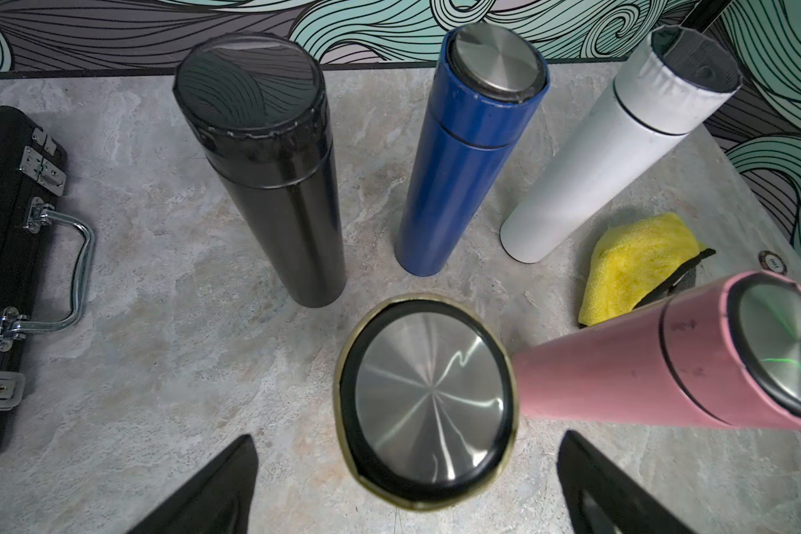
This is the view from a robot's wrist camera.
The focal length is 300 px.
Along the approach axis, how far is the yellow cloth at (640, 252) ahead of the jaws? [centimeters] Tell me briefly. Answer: That'd be 26.1 cm.
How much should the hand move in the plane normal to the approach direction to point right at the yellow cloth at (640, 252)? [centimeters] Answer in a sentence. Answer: The gripper should go 27.4 cm to the right and 5.1 cm down.
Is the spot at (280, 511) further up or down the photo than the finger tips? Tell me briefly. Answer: The spot at (280, 511) is further down in the photo.
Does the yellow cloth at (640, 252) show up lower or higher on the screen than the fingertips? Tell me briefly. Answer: In the camera image, the yellow cloth at (640, 252) appears higher than the fingertips.
